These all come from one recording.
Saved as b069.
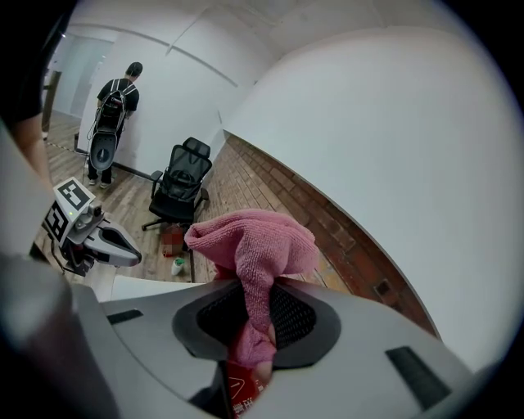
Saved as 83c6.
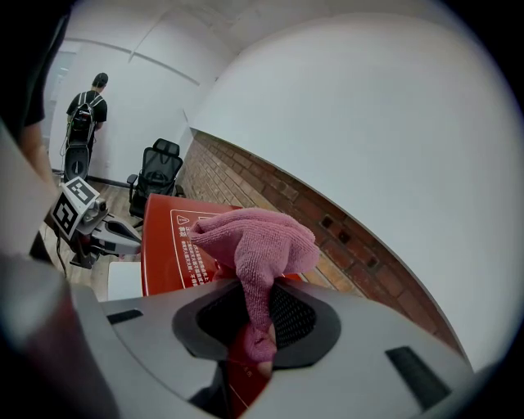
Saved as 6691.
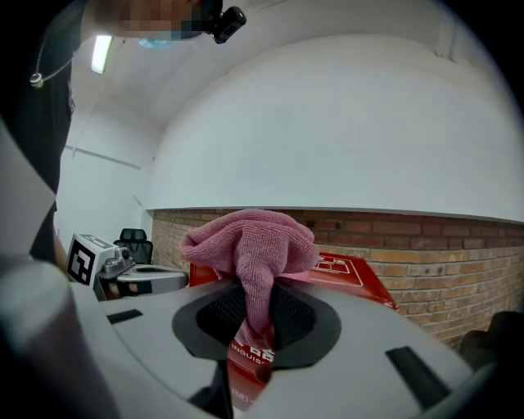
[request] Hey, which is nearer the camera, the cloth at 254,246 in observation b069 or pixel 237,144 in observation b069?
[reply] The cloth at 254,246 in observation b069.
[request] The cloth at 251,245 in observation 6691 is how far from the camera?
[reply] 0.084 m.
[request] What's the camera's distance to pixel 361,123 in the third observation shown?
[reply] 0.345 m.
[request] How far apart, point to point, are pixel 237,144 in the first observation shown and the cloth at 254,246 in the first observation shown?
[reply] 1.455 m.
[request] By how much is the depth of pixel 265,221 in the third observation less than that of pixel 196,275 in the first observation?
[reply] 0.934 m.
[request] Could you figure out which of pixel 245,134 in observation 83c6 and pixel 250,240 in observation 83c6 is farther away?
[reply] Pixel 245,134 in observation 83c6.
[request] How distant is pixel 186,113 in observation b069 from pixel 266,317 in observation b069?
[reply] 2.182 m.
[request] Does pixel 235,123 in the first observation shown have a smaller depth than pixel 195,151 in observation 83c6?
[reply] Yes.
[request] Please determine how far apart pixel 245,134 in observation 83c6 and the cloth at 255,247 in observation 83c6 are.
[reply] 0.630 m.
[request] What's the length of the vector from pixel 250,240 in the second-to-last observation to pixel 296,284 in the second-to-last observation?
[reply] 0.045 m.
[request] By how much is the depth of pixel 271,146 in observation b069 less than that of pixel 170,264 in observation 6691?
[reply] 0.579 m.
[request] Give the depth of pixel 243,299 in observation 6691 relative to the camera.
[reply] 0.083 m.
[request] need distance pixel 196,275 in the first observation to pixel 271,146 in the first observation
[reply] 1.230 m.
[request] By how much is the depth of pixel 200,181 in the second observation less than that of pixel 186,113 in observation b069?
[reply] 0.192 m.
